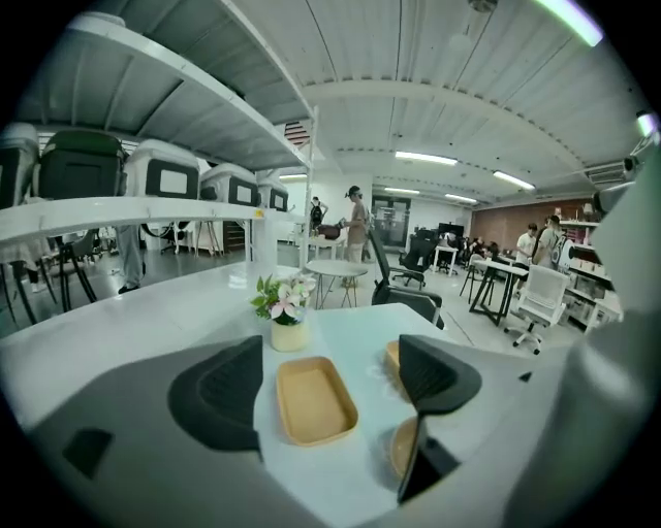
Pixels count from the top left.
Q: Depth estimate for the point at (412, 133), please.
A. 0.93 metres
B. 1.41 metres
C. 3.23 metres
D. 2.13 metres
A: D.
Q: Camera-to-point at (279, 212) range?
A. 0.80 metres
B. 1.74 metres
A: A.
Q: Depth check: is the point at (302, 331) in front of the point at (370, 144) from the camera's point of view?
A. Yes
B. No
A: A.
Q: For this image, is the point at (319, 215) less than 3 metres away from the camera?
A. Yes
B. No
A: B.
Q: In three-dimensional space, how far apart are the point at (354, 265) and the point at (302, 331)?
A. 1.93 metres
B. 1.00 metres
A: B.
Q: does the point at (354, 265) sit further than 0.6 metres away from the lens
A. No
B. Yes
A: B.
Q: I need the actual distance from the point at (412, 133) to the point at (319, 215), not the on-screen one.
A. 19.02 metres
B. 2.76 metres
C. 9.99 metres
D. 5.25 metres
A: B.
